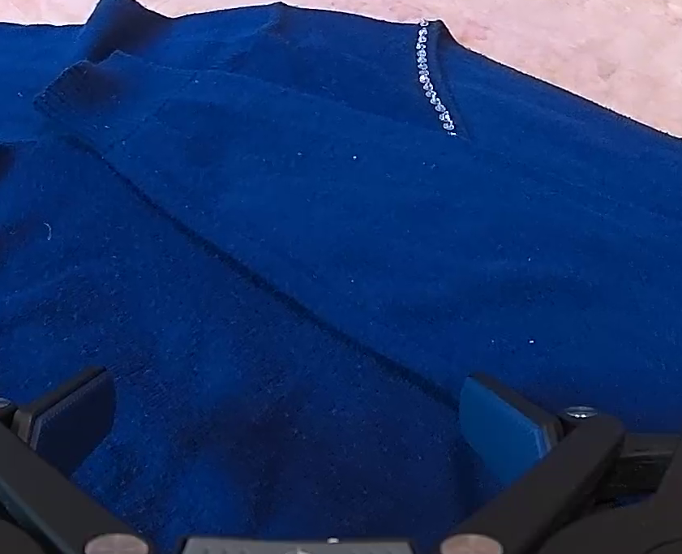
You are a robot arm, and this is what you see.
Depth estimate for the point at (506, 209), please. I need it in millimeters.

approx. 230 millimeters

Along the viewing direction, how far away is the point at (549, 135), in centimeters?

approx. 26.6 centimeters

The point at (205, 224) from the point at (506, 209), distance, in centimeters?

approx. 11.6 centimeters

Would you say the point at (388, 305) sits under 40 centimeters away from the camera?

yep

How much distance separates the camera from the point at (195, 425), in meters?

approx. 0.168 meters

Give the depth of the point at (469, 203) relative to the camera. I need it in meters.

approx. 0.232 meters

